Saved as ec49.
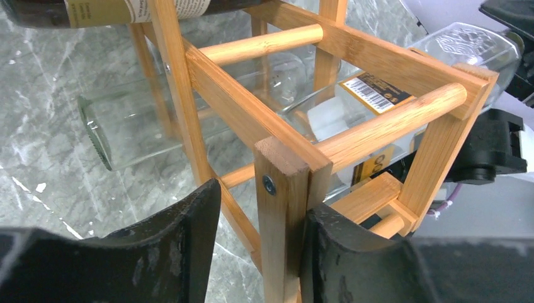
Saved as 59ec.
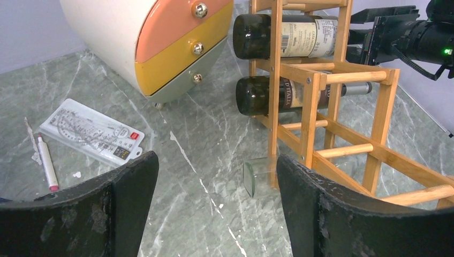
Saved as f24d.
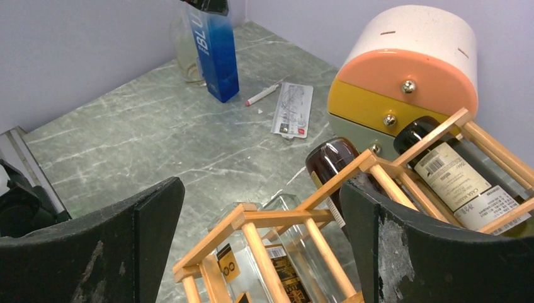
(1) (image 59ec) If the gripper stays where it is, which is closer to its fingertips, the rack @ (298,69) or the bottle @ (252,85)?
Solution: the rack
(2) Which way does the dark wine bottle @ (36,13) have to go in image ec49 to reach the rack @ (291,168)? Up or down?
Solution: down
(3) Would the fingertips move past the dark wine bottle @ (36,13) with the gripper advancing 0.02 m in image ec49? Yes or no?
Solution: no
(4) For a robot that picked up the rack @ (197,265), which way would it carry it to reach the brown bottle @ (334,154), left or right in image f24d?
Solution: right
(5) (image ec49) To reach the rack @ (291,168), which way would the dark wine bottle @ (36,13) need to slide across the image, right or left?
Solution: right
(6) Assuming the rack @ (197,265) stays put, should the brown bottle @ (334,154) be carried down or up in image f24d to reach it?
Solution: down
